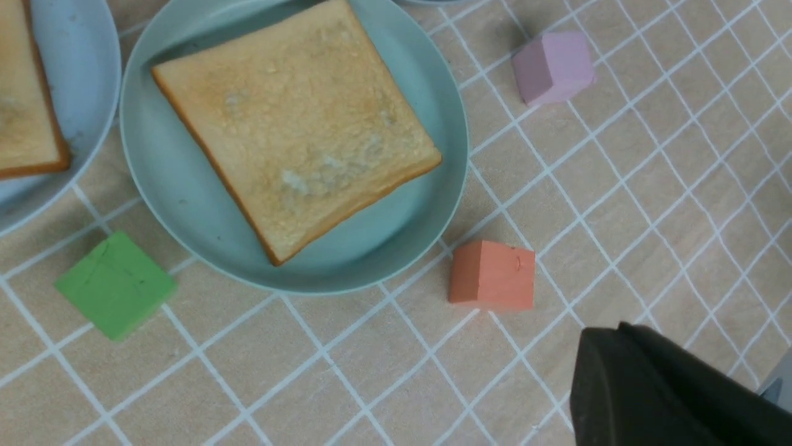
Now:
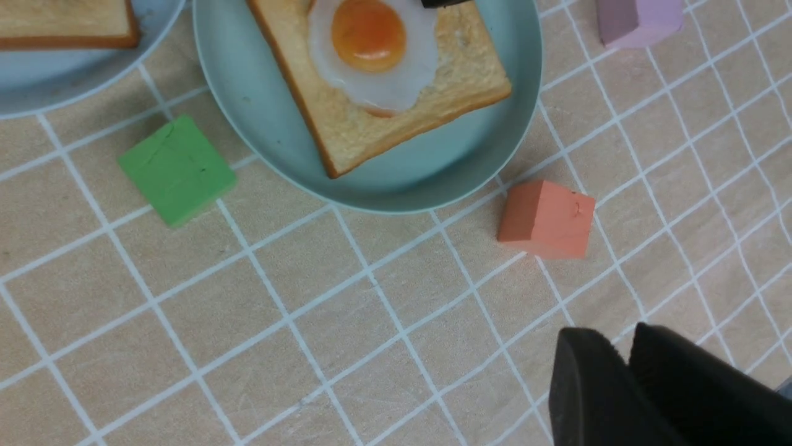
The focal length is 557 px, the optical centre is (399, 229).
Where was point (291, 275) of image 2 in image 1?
[245, 369]
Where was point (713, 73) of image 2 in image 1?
[634, 114]
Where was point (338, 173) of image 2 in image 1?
[280, 261]
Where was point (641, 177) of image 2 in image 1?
[579, 221]
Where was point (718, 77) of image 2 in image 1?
[639, 117]
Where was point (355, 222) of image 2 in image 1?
[304, 305]
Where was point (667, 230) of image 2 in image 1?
[613, 268]
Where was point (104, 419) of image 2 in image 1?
out of view
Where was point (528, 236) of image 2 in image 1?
[475, 296]
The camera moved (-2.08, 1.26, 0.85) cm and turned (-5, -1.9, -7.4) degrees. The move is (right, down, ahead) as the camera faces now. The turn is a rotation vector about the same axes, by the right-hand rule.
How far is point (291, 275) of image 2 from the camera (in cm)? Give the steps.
Same point in image 1: (245, 369)
Lens distortion: small
With the camera's turn undone = (245, 369) rotated by (5, 1.9, 7.4) degrees = (254, 298)
Shift in x = 254 - 291 = -37 px
Pixels from centre = 254 - 399 = -145 px
Depth = (focal length × move right - pixels from centre × move ahead) / shift = (557 × (-2.08) - (-145) × 0.85) / (-37) = (-1158.56 - (-123.25)) / (-37) = -1035.31 / (-37) = 28.0 cm
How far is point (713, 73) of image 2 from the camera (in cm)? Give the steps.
Same point in image 1: (634, 114)
Lens distortion: small
With the camera's turn undone = (634, 114) rotated by (5, 1.9, 7.4) degrees = (678, 94)
Shift in x = 678 - 713 = -35 px
Pixels from centre = 678 - 399 = 279 px
Depth = (focal length × move right - pixels from centre × move ahead) / shift = (557 × (-2.08) - 279 × 0.85) / (-35) = (-1158.56 - 237.15) / (-35) = -1395.71 / (-35) = 39.9 cm
